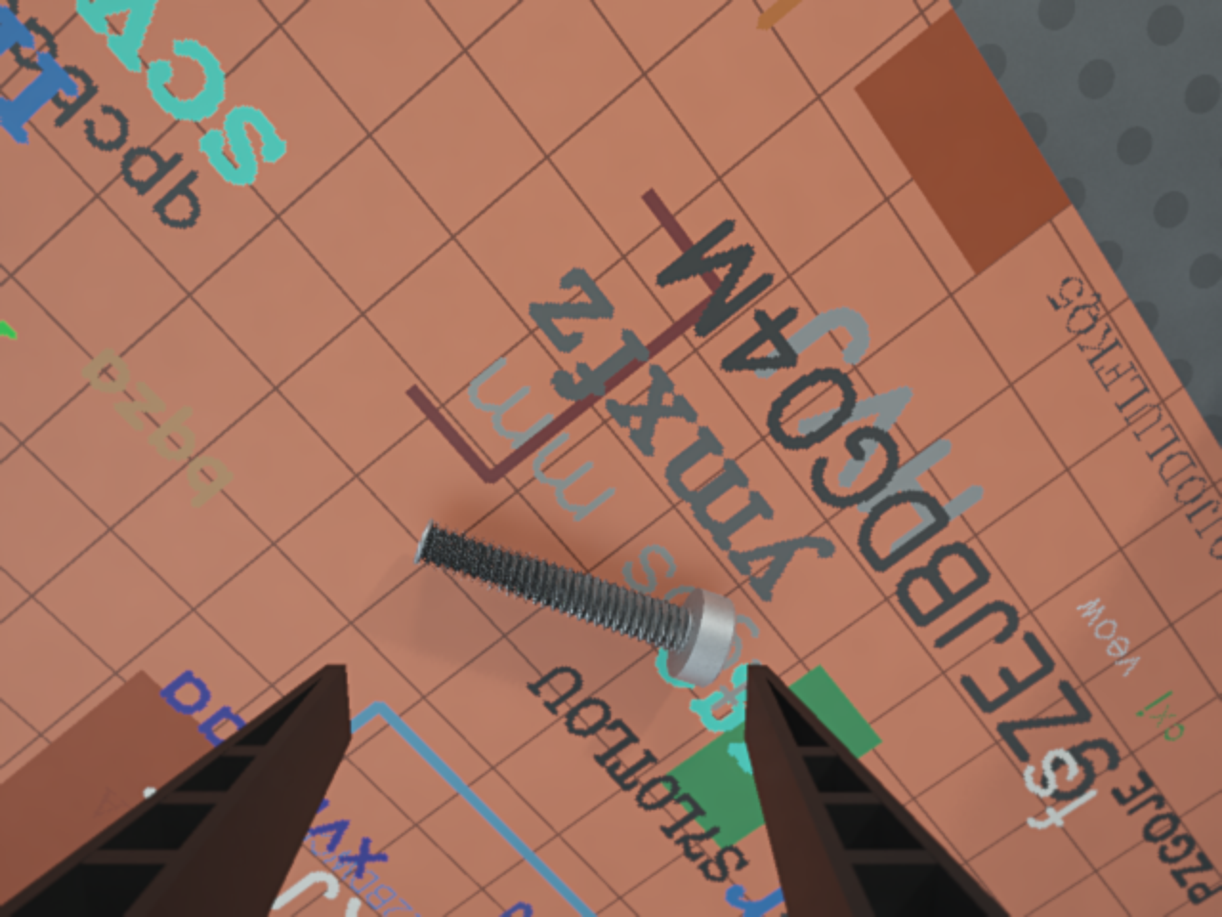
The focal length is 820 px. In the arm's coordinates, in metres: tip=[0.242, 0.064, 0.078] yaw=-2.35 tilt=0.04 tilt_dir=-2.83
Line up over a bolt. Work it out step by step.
Bolt: at (598, 602)
Where the gripper would land: (557, 543)
Offset right in the picture ≈ 0.011 m
Offset up in the picture ≈ -0.009 m
Picture right, in the arm's axes = (cos(yaw), sin(yaw)) = (cos(-2.35), sin(-2.35)) = (-0.703, -0.711)
Picture up, in the arm's axes = (-sin(yaw), cos(yaw)) = (0.711, -0.703)
Move = offset right * picture right + offset up * picture up = 0.011 * (-0.703, -0.711) + (-0.009) * (0.711, -0.703) = (-0.014, -0.001) m
Target = tip + move = (0.242, 0.064) + (-0.014, -0.001) = (0.228, 0.063) m
Distance to move = sqrt((-0.014)^2 + (-0.001)^2) = 0.014 m
Lined up before the move (within 0.02 m)? 0.014 < 0.02, so yes
